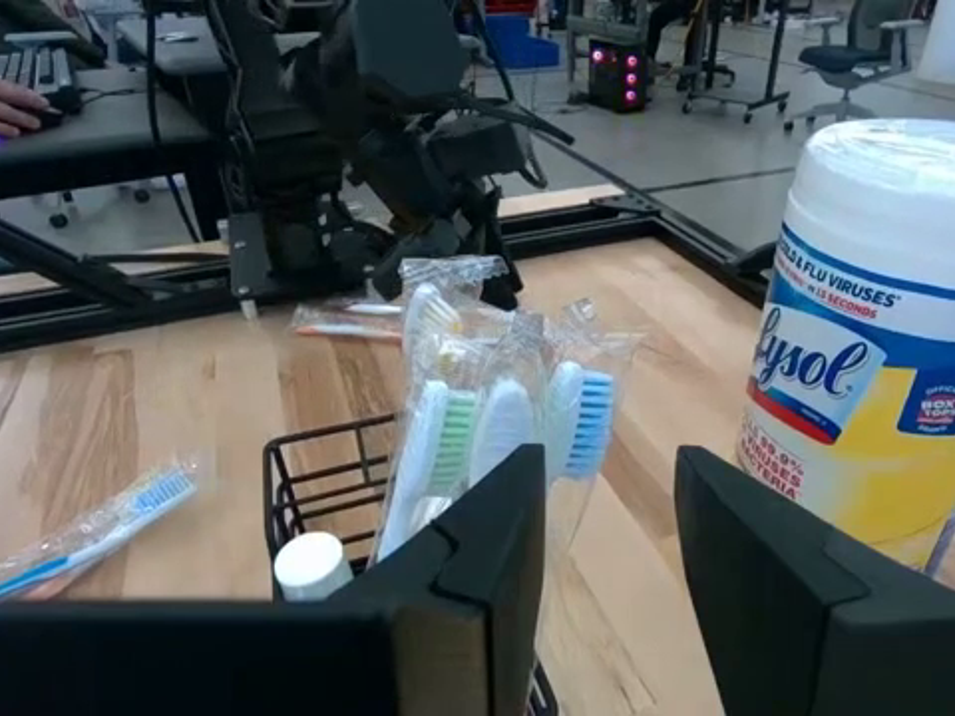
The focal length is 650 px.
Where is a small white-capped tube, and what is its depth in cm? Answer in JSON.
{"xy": [311, 565], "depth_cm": 21.3}
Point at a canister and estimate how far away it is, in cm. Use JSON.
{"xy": [928, 339], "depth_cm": 22.3}
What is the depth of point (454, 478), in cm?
16.0
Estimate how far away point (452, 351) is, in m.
0.155
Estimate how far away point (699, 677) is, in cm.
28.9
